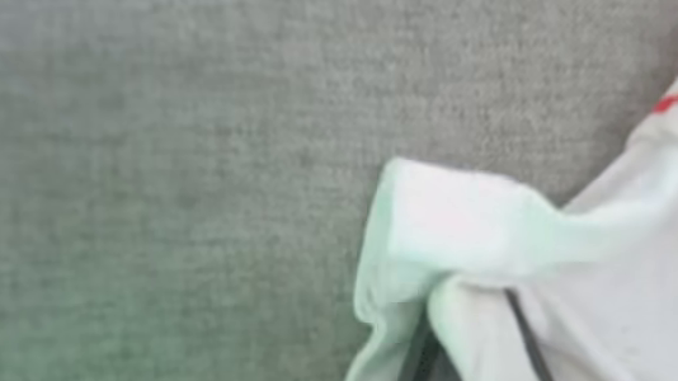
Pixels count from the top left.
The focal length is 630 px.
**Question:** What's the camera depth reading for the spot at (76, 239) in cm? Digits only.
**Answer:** 9.3

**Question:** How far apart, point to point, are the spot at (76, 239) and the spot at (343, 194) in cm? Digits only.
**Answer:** 3.6

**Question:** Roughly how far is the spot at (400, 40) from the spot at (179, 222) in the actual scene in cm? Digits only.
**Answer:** 4.2

